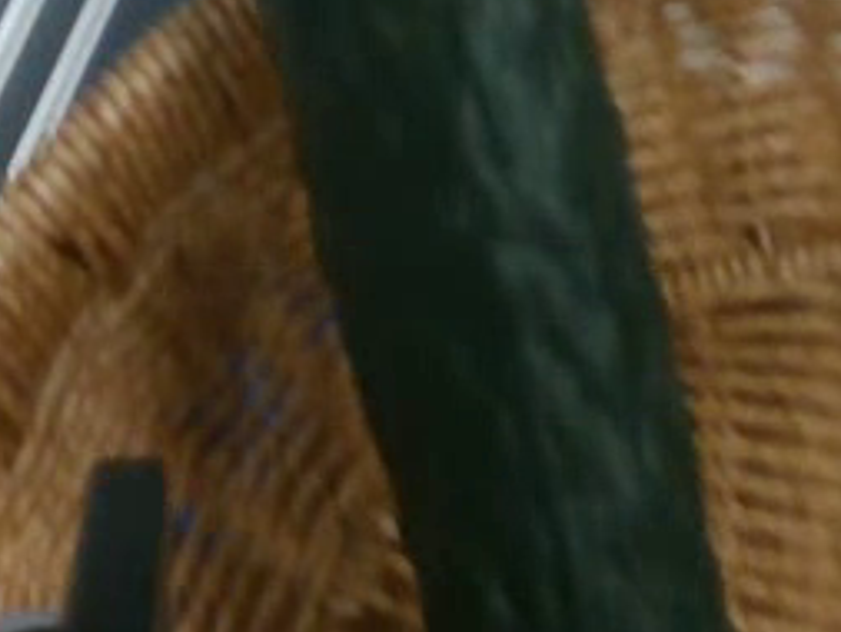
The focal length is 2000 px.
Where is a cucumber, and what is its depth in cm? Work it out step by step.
Pixel: (490, 197)
Edge pixels: (300, 137), (599, 72)
Size in the image = √((599 − 300)² + (137 − 72)²) = 306 px
True size ≈ 3.3 cm
Depth = focal length × true size ÷ size in the image = 2000 × 3.3 ÷ 306 = 21.6 cm
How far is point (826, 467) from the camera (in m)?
0.293
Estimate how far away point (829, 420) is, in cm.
29.5
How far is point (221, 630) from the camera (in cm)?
29.2
